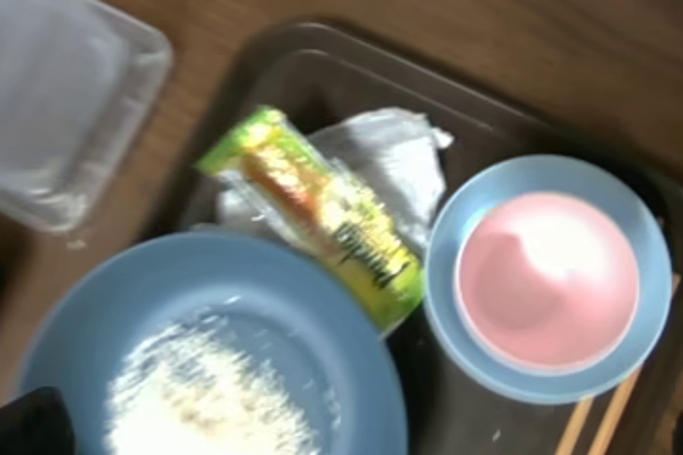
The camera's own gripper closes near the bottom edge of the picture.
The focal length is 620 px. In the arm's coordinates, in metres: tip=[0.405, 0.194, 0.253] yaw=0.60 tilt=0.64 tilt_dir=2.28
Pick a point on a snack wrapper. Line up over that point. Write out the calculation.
Snack wrapper: at (314, 198)
Where the gripper would land: (401, 375)
Error right in the image ≈ -0.047 m
Error up in the image ≈ 0.091 m
Image right, in the arm's axes = (cos(yaw), sin(yaw)) = (cos(0.60), sin(0.60)) = (0.825, 0.565)
Image up, in the arm's axes = (-sin(yaw), cos(yaw)) = (-0.565, 0.825)
Move = error right × image right + error up × image up = -0.047 × (0.825, 0.565) + 0.091 × (-0.565, 0.825) = (-0.090, 0.049) m
Target = tip + move = (0.405, 0.194) + (-0.090, 0.049) = (0.315, 0.243) m
Length of the move = √((-0.090)² + 0.049²) = 0.102 m
Lined up before moving (within 0.02 m)? 0.102 ≥ 0.02, so no
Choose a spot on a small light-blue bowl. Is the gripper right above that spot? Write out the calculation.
Small light-blue bowl: at (533, 174)
Where the gripper would land: (401, 375)
Error right in the image ≈ 0.066 m
Error up in the image ≈ 0.099 m
Image right, in the arm's axes = (cos(yaw), sin(yaw)) = (cos(0.60), sin(0.60)) = (0.825, 0.565)
Image up, in the arm's axes = (-sin(yaw), cos(yaw)) = (-0.565, 0.825)
Move = error right × image right + error up × image up = 0.066 × (0.825, 0.565) + 0.099 × (-0.565, 0.825) = (-0.001, 0.119) m
Target = tip + move = (0.405, 0.194) + (-0.001, 0.119) = (0.404, 0.313) m
Length of the move = √((-0.001)² + 0.119²) = 0.119 m
Lined up (within 0.02 m)? 0.119 ≥ 0.02, so no
